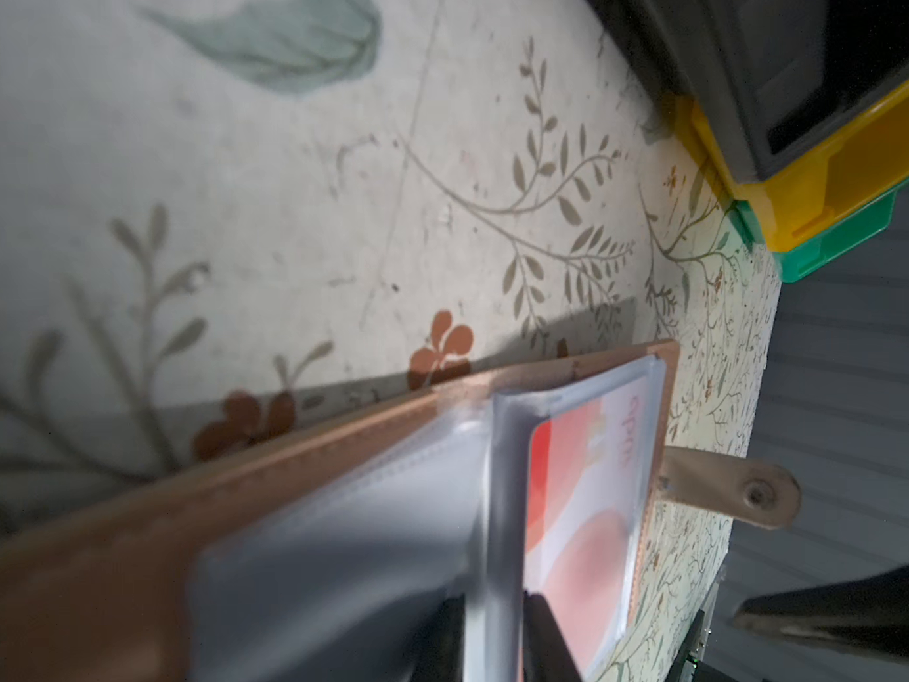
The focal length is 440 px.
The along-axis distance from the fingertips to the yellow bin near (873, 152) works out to 0.16 m.
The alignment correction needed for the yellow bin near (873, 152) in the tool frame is 0.17 m right and 0.08 m up.
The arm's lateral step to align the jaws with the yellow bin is 0.17 m right.
